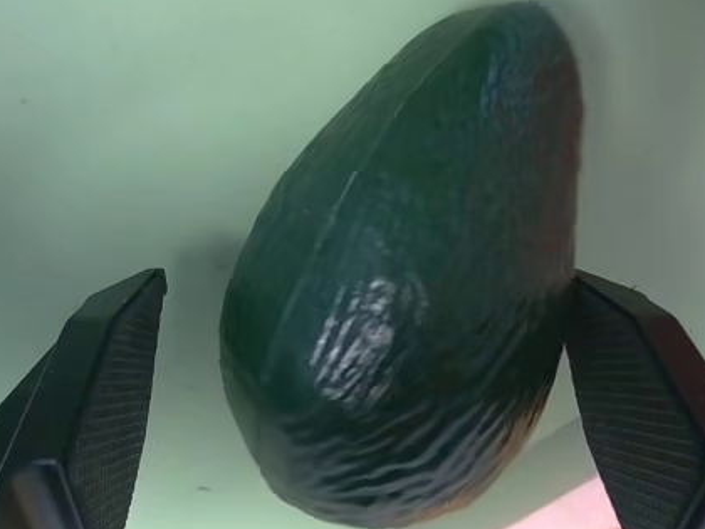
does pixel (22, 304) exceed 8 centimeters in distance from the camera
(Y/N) Y
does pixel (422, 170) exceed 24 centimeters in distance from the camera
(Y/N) N
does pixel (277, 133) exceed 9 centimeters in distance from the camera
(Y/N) Y
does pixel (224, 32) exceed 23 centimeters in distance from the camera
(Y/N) N
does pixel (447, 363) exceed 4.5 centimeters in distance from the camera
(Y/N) Y
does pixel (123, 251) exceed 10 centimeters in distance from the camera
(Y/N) Y
